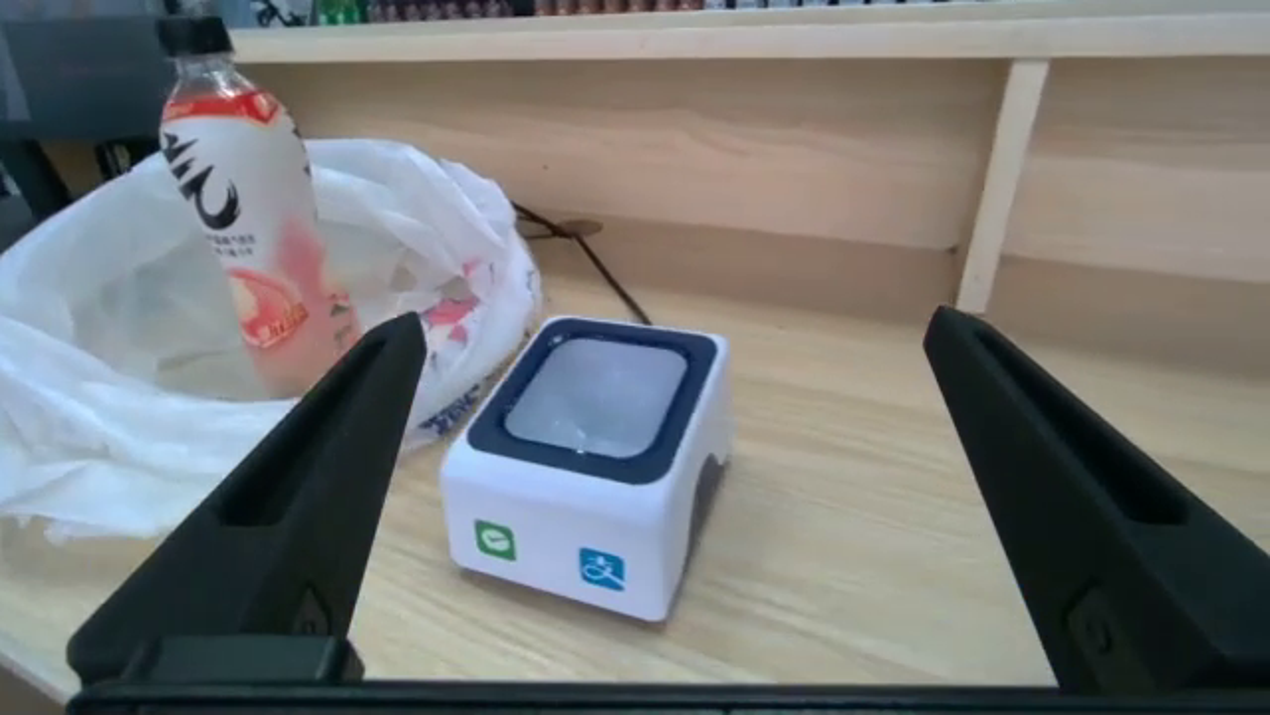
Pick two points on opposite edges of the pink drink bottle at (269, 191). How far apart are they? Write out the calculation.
True size ≈ 6.0 cm
Edge pixels: (201, 221), (310, 174)
Apparent size = √((310 - 201)² + (221 - 174)²) = 119 px
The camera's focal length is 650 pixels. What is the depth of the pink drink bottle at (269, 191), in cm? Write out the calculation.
Distance = focal length × true size / apparent size = 650 × 6.0 / 119 = 32.8 cm
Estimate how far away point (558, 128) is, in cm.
60.3
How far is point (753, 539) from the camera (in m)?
0.284
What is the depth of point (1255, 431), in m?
0.314
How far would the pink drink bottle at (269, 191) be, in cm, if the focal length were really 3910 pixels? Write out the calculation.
Distance = focal length × true size / apparent size = 3910 × 6.0 / 119 = 197.1 cm
